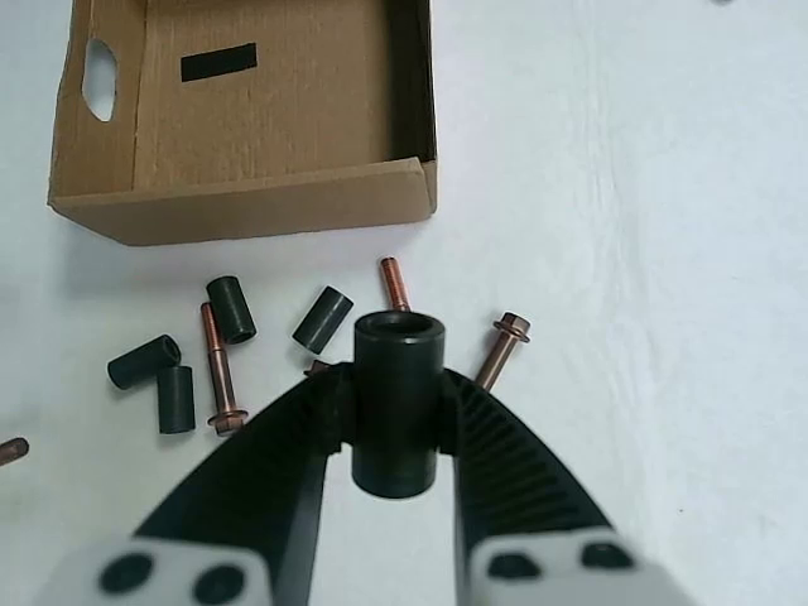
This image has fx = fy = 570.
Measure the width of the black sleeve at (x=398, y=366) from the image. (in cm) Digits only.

2.0

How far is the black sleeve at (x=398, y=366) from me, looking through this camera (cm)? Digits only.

12.5

